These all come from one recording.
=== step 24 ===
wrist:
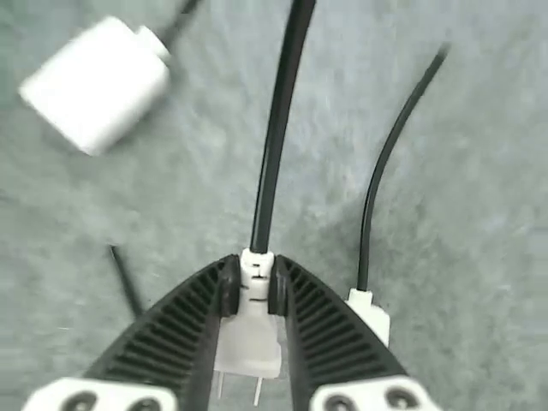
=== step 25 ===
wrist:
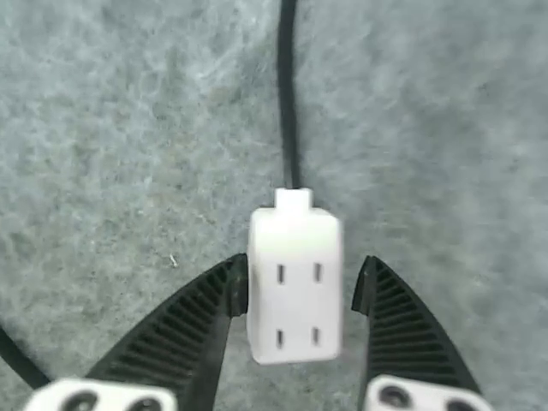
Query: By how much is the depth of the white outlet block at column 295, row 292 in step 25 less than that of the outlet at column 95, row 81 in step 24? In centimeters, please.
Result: 4.8 cm
